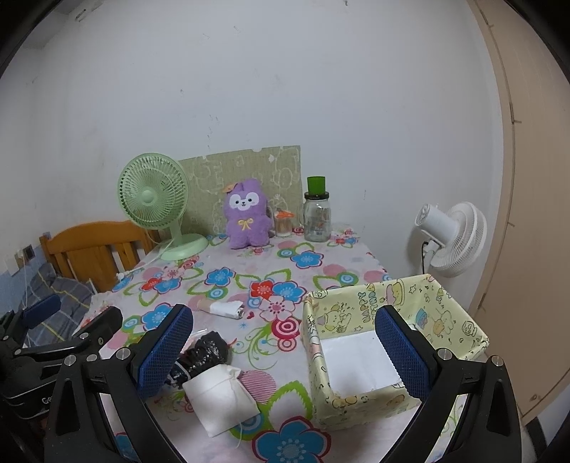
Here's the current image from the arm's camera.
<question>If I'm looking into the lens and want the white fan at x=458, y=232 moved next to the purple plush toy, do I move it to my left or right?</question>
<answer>Right</answer>
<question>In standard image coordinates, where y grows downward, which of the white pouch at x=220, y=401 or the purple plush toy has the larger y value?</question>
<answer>The white pouch</answer>
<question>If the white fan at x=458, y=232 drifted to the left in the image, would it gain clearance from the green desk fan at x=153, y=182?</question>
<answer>No</answer>
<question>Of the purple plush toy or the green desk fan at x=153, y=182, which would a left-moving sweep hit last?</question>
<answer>The green desk fan</answer>
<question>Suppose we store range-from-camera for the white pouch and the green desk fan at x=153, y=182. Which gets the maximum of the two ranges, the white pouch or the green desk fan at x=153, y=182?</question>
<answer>The green desk fan</answer>
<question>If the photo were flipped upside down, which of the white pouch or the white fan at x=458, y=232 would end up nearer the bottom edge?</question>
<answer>The white fan</answer>
